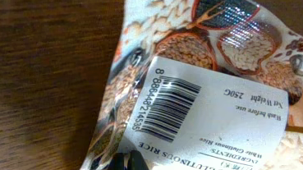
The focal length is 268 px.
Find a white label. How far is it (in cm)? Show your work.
Position in the image: (226, 120)
Endpoints: (136, 104), (279, 142)
Apparent size = √((279 − 136)² + (142 − 104)²) = 148 px
Actual size ≈ 5.2 cm
Distance = focal length × actual size / apparent size = 268 × 5.2 / 148 = 9.4 cm
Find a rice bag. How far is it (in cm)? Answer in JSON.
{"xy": [277, 161], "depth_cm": 9.5}
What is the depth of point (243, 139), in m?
0.090
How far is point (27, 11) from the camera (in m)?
0.058
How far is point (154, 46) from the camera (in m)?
0.081
